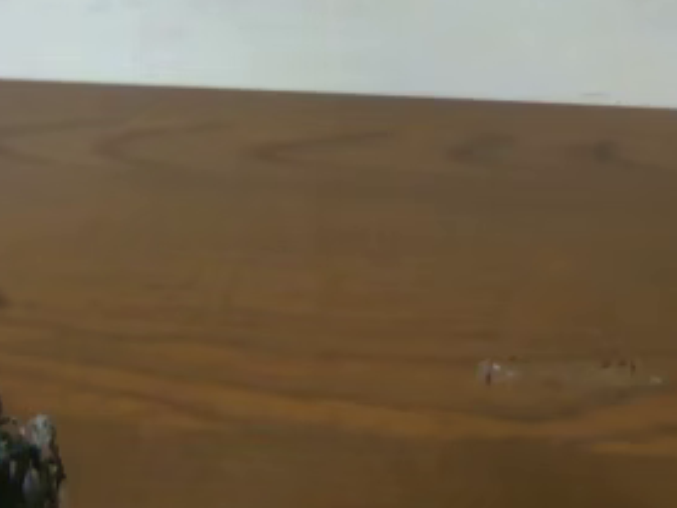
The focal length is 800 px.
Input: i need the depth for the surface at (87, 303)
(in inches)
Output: 16.2 inches
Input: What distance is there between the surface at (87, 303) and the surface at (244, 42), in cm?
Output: 27.7 centimeters
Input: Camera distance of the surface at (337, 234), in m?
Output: 0.457 meters
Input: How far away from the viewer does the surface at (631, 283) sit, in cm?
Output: 40.7 centimeters
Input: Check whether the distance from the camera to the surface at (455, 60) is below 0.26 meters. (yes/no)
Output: no
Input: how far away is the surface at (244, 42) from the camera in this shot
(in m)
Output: 0.610 meters
